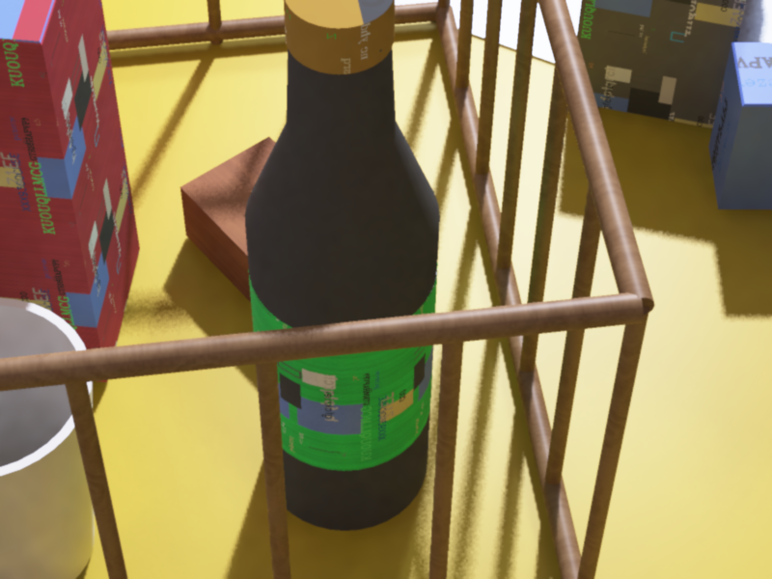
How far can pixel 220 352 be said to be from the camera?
0.472m

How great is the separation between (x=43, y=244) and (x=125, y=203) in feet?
0.236

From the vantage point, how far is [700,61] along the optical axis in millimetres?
738

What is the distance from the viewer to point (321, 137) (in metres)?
0.505

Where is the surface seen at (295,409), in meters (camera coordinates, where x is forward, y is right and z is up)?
(0.591, -0.030, -0.039)

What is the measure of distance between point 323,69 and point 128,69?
1.049ft

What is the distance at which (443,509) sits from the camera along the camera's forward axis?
55.0 cm

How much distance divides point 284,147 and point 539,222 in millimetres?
120

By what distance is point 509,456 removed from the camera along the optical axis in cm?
66.5

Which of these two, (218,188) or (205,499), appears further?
(218,188)

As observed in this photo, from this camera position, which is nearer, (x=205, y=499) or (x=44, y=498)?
(x=44, y=498)

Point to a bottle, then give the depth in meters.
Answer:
[345,262], 0.530 meters

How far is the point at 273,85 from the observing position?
0.782m

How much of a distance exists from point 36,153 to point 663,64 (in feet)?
0.931

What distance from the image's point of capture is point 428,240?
544 mm

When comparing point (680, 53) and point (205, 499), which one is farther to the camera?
point (680, 53)

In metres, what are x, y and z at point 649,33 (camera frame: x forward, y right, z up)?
(0.734, 0.107, 0.104)

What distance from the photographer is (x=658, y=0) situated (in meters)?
0.719
